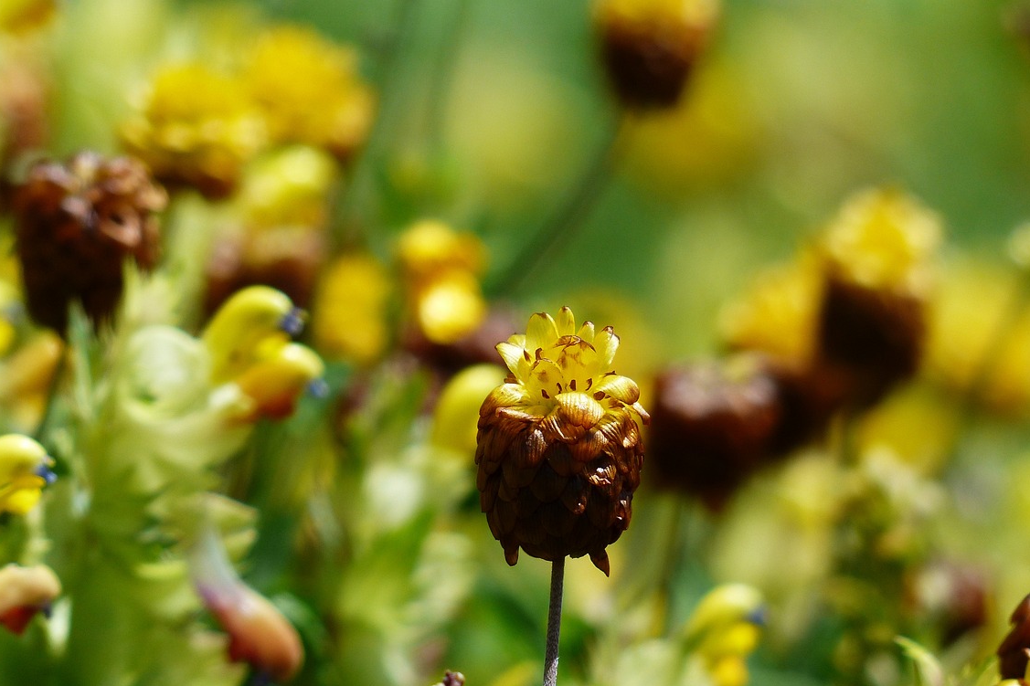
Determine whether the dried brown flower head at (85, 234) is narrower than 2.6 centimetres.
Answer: Yep
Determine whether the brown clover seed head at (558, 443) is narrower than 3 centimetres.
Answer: Yep
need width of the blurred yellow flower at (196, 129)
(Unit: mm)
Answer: About 11 millimetres
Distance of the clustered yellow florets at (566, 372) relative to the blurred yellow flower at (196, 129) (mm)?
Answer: About 71 millimetres
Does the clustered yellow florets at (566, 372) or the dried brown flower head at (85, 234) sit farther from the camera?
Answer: The dried brown flower head
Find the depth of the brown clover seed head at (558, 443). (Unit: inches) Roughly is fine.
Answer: About 5 inches
